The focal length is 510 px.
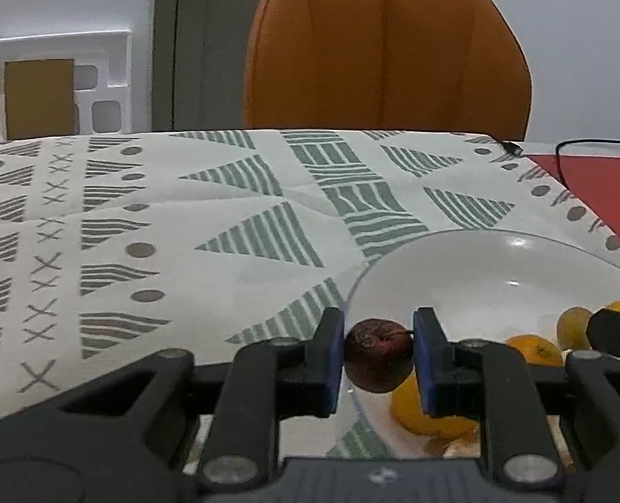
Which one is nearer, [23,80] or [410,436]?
[410,436]

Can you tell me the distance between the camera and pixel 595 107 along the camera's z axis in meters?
0.973

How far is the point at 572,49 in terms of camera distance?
1.008 m

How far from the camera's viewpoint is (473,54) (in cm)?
75.7

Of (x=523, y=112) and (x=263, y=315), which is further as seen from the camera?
(x=523, y=112)

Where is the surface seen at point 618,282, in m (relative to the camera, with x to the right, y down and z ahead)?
(0.193, 0.024, 0.282)

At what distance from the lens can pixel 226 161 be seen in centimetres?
42.4

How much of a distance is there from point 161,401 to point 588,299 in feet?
0.934

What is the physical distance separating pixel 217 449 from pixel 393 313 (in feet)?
0.650

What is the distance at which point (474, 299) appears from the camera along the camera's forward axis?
0.292m

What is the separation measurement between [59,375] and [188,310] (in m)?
0.082

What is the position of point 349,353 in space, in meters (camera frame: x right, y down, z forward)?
(0.010, 0.027, 0.135)

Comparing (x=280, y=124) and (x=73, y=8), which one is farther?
(x=73, y=8)

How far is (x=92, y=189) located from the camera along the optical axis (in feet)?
1.192

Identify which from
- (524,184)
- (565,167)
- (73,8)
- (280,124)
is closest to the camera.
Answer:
(524,184)

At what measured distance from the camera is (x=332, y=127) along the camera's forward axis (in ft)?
2.358

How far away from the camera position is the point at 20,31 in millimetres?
1344

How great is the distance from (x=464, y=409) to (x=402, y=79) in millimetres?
743

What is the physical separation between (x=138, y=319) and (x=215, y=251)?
0.247 feet

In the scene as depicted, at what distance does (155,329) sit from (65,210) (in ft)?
0.460

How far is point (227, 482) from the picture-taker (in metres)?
0.062

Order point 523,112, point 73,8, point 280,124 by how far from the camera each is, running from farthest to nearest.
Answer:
1. point 73,8
2. point 523,112
3. point 280,124

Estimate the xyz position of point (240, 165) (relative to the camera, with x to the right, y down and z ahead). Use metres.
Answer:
(-0.058, -0.070, 0.418)
